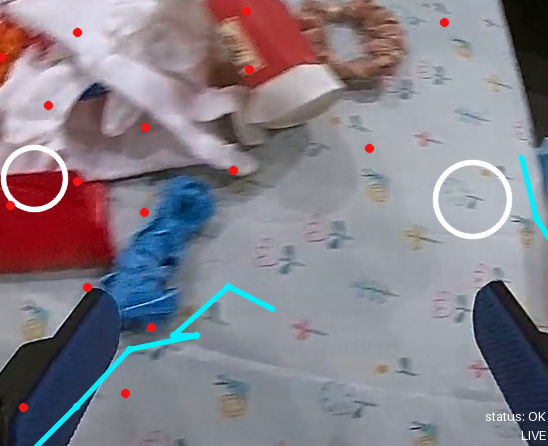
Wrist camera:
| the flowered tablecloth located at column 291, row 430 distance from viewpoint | 21 centimeters |
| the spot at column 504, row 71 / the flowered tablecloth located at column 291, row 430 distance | 27 centimeters |
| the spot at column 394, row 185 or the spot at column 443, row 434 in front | The spot at column 443, row 434 |
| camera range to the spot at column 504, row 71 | 31 centimeters |
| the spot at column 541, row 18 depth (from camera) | 99 centimeters |
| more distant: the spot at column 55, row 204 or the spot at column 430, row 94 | The spot at column 430, row 94 |
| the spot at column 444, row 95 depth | 29 centimeters |
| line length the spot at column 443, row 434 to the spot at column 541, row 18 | 112 centimeters |
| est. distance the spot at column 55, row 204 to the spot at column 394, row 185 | 18 centimeters |
